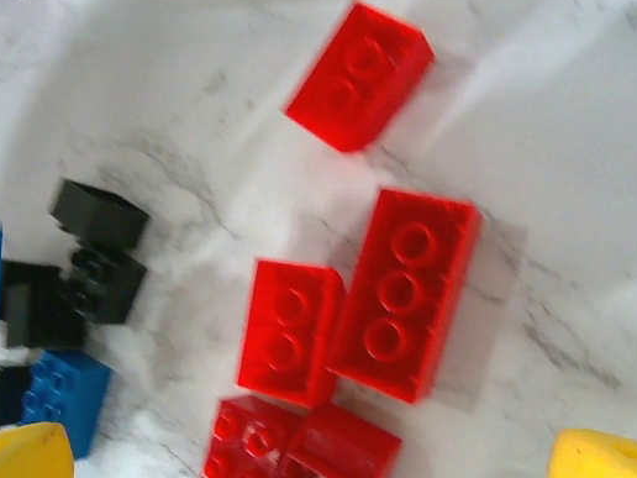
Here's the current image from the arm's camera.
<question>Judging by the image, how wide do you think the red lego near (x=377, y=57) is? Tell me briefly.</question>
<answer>Probably around 3.5 cm.</answer>
